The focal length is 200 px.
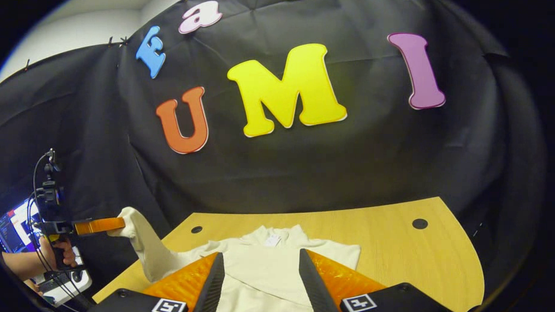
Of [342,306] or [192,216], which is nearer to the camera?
[342,306]

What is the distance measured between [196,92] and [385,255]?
0.930 meters

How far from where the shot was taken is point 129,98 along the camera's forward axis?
0.855 meters

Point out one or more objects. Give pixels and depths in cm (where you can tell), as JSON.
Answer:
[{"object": "wooden table", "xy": [403, 258], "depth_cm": 35.5}, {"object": "monitor", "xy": [11, 231]}, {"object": "cream long-sleeved garment", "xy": [264, 300], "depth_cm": 32.2}]

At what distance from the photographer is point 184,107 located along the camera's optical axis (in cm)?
76.3

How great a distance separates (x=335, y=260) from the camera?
16.58 inches

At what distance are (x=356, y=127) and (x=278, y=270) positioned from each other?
542 mm

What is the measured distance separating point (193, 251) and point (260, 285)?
12.86 inches

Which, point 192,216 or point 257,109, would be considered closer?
point 257,109

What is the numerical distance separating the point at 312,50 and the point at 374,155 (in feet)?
1.471

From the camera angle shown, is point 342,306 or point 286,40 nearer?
point 342,306

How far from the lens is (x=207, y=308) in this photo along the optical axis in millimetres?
68

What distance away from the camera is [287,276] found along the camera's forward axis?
0.393m

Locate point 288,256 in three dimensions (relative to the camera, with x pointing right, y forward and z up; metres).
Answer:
(0.039, 0.482, -0.324)

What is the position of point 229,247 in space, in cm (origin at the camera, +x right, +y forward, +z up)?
(-15.6, 57.2, -35.0)

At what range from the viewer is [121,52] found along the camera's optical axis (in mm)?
790

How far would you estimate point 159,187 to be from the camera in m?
0.962

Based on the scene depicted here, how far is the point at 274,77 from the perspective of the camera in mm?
624
